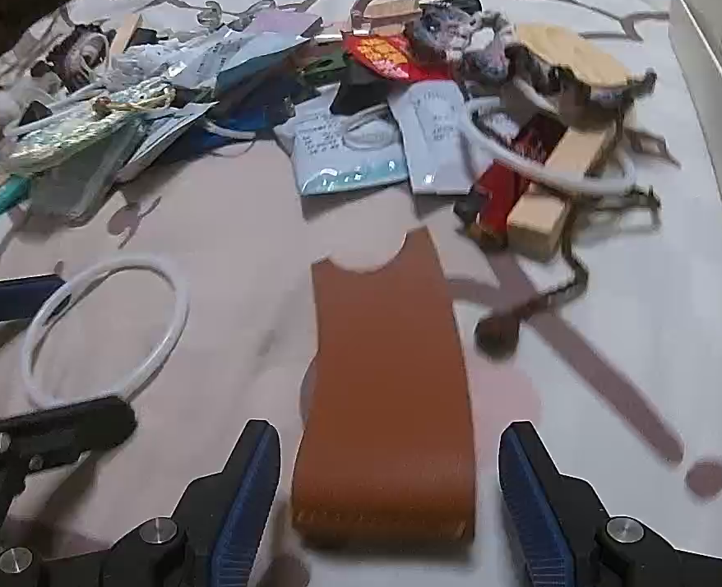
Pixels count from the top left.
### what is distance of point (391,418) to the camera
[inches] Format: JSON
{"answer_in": 4.7}

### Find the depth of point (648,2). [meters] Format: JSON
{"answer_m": 0.330}

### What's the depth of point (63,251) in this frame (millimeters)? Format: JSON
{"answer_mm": 233}

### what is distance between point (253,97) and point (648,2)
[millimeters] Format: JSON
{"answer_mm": 337}

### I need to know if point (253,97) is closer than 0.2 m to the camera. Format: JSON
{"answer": false}

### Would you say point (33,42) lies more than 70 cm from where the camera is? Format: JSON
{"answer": false}

